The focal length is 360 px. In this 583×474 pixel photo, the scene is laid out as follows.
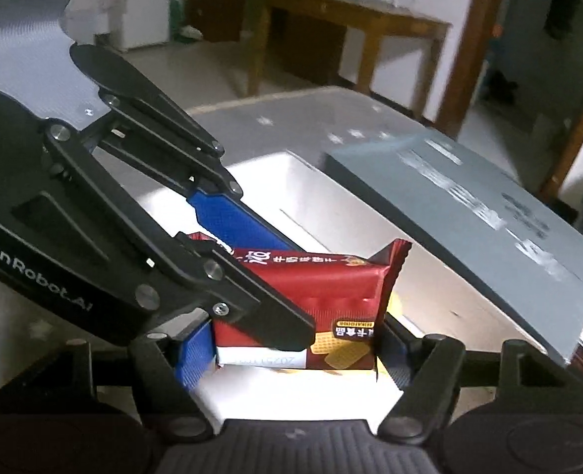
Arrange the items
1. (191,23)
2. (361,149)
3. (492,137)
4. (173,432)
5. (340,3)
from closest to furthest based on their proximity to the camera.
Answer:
(173,432), (361,149), (340,3), (492,137), (191,23)

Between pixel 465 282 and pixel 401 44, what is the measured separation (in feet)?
7.245

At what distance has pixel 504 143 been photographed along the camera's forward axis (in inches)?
96.83

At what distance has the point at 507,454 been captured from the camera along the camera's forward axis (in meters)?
0.041

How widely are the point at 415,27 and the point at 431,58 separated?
457 millimetres

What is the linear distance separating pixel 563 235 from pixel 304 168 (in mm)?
273

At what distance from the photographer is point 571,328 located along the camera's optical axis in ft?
0.690

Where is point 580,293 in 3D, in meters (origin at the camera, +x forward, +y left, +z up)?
(0.240, -0.245, -0.050)

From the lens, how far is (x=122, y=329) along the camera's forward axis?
0.292 feet

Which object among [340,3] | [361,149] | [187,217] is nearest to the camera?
[187,217]

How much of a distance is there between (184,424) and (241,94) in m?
2.490

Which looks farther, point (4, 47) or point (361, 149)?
point (361, 149)

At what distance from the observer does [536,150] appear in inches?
98.94

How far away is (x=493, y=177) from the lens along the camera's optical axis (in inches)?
14.25

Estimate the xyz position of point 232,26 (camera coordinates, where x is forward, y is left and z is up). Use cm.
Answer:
(334.4, 61.3, 217.2)

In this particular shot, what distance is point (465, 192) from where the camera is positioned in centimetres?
33.0

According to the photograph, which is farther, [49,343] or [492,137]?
[492,137]

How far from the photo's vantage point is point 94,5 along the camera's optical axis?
2.636m

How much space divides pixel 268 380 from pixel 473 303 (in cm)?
15.1

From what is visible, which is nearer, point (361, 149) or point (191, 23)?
point (361, 149)

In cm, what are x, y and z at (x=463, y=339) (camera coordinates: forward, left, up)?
(25.0, -13.0, -7.8)

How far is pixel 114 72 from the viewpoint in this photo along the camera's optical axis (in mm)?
136

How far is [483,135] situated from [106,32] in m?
3.604
